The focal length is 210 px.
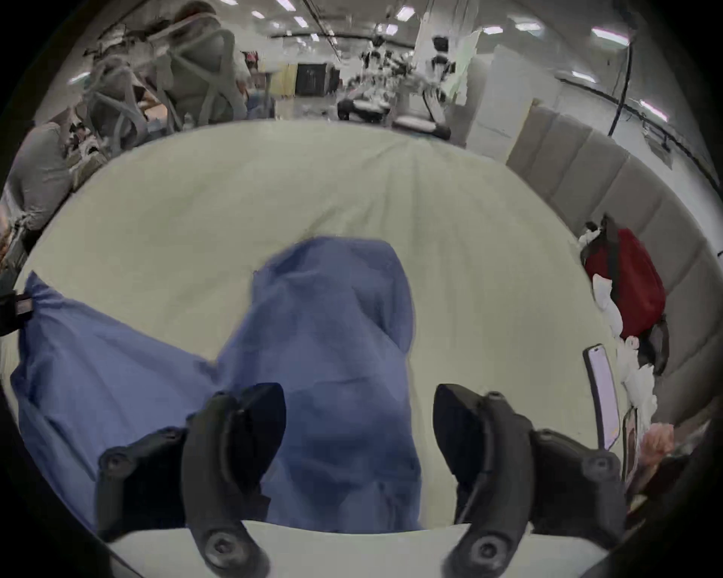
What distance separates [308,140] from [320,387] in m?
0.500

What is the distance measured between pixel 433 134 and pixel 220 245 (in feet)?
8.728

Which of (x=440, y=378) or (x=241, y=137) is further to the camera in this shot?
(x=241, y=137)

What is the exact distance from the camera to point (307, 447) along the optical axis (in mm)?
99

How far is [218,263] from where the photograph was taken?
6.57 inches

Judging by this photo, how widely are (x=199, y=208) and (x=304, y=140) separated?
31.1 centimetres

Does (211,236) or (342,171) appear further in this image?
(342,171)

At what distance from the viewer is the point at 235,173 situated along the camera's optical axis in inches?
10.77

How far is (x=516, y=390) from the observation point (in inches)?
5.45

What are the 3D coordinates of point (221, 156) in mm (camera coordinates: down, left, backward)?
(-269, 284, -319)

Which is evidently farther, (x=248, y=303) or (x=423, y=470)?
(x=248, y=303)

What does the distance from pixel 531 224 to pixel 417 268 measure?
1.176 ft

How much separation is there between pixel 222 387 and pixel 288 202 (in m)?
0.210

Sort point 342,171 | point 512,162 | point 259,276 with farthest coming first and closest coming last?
1. point 512,162
2. point 342,171
3. point 259,276

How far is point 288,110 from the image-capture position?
9.563 ft

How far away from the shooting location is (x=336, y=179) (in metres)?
0.290

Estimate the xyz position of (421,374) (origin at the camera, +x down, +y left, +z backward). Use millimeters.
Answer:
(60, -42, -139)

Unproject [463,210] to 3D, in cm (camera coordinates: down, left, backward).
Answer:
(-12.5, -16.1, -30.1)

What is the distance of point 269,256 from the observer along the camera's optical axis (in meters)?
0.182

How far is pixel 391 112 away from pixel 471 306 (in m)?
4.110

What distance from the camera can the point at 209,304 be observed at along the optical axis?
142mm

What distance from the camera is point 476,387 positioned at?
138 millimetres

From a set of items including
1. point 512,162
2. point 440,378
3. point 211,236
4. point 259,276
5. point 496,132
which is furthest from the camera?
point 496,132
